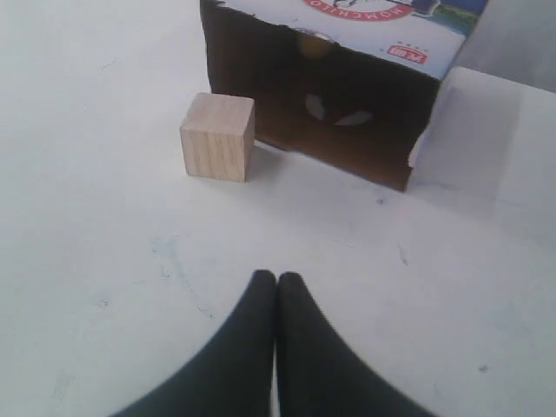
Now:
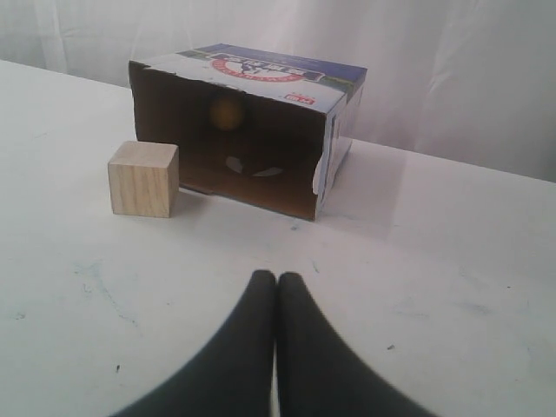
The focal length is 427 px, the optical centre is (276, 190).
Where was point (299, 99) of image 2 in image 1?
[406, 54]
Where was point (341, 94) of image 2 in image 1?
[461, 39]
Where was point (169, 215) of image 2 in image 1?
[244, 180]
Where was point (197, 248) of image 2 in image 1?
[274, 224]
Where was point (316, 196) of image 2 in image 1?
[411, 169]
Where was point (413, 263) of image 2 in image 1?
[520, 258]
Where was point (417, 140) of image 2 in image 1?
[537, 66]
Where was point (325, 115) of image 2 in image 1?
[439, 82]
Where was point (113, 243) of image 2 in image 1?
[188, 214]
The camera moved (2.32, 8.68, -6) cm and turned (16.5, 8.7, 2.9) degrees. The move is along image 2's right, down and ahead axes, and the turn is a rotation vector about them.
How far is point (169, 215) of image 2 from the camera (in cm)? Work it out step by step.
Same point in image 1: (244, 180)
Lens distortion: small
With the camera's turn undone = (244, 180) rotated by (-16.5, -8.7, -2.9) degrees = (177, 311)
Parallax in y = 311 − 215 = 96 px
Pixels from centre = 311 − 190 = 121 px
Depth = (focal length × move down − pixels from centre × move ahead) ÷ parallax = (427 × 8.68 − 121 × (-6)) ÷ 96 = (3706.36 − (-726)) ÷ 96 = 4432.36 ÷ 96 = 46.2 cm
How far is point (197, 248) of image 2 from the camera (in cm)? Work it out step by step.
Same point in image 1: (274, 224)
Lens distortion: small
With the camera's turn undone = (274, 224) rotated by (-16.5, -8.7, -2.9) degrees = (211, 358)
Parallax in y = 358 − 248 = 110 px
Pixels from centre = 358 − 190 = 168 px
Depth = (focal length × move down − pixels from centre × move ahead) ÷ parallax = (427 × 8.68 − 168 × (-6)) ÷ 110 = (3706.36 − (-1008)) ÷ 110 = 4714.36 ÷ 110 = 42.9 cm
